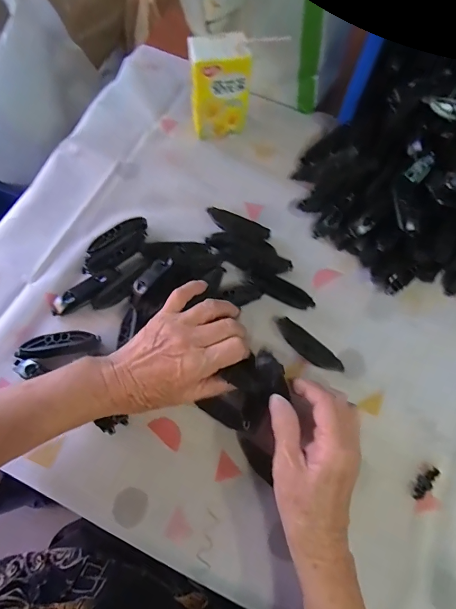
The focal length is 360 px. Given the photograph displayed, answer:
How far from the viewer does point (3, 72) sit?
0.627 m

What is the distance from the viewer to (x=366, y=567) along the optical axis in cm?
33.5

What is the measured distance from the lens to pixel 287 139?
0.499m

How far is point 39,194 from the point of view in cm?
43.5

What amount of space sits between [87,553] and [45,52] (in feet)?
2.696

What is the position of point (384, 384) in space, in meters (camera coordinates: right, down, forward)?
(0.167, 0.085, 0.388)

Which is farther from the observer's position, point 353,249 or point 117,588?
point 353,249

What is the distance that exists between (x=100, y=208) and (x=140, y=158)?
85 mm

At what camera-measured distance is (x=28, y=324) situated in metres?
0.389

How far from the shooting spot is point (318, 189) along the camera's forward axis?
456 millimetres

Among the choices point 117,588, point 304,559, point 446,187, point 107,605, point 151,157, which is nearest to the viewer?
point 304,559

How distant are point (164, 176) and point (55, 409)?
12.02 inches

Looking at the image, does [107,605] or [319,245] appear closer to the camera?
[107,605]

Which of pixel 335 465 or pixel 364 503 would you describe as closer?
pixel 335 465

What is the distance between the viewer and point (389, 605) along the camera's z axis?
318 mm

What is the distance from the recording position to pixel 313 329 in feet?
1.298

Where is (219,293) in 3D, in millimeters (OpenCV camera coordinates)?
(-10, -13, 406)

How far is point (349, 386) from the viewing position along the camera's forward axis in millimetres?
385

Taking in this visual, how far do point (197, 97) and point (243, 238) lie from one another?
17.9 centimetres

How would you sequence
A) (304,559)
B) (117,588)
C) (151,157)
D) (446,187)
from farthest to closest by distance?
(151,157) > (446,187) > (117,588) > (304,559)

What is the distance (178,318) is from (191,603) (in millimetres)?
283

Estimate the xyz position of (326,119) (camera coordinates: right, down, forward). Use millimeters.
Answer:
(136, -257, 506)

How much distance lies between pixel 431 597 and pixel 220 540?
190 millimetres
